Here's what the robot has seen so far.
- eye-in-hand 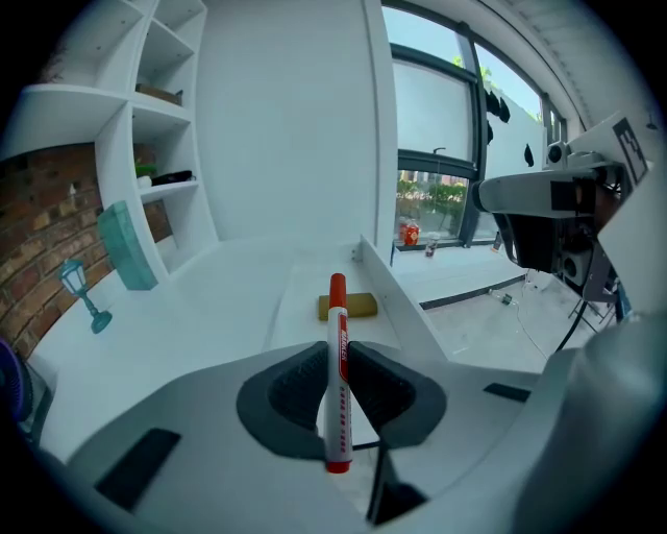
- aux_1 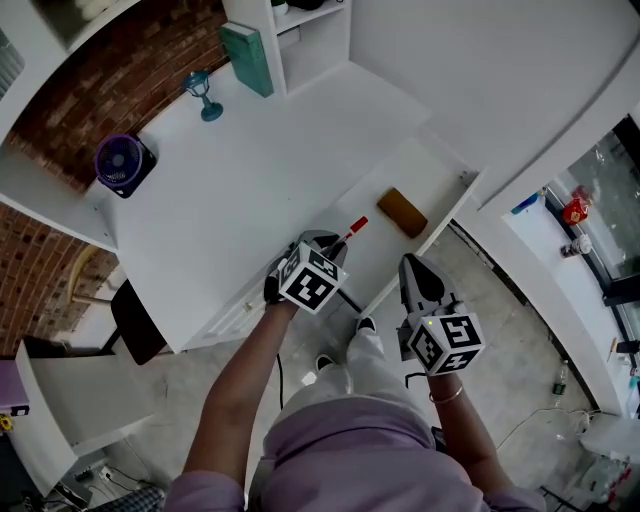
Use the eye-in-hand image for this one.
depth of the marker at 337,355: 9.9 cm
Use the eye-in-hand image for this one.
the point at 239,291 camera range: 29.3 cm
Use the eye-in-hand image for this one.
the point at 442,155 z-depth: 85.5 cm
